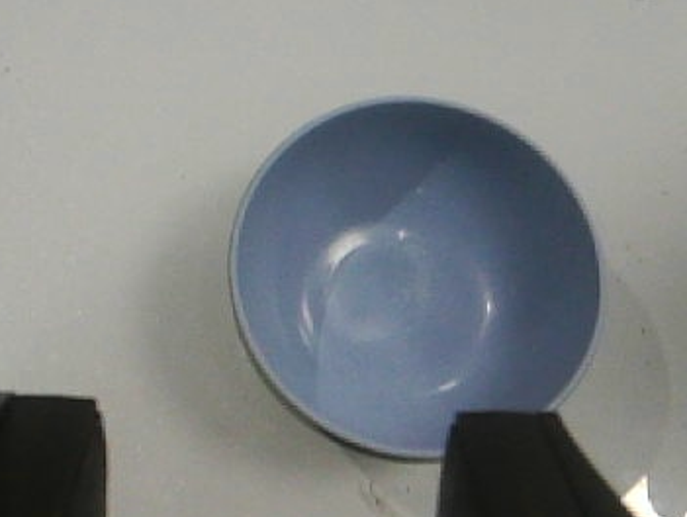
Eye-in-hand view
Query: Need depth of the spot at pixel [45, 171] from the camera.
Result: Roughly 16.7 inches.
Query: How far from the spot at pixel [278, 235] is the spot at pixel [45, 171]?
Result: Roughly 5.0 inches.
Query: Please tell me the depth of the spot at pixel [531, 506] as seen from the camera.
Result: Roughly 3.8 inches.
Query: If you measured straight from the spot at pixel [224, 308] to the spot at pixel [531, 506] with a ruler, what would you get?
Result: Roughly 12.6 inches.
Query: Depth reading at the spot at pixel [605, 75]?
Result: Roughly 17.9 inches.
Query: Distance from camera to the spot at pixel [224, 308]: does it exceed 40 inches? Write 1 for yes and 0 for no.
Result: 0
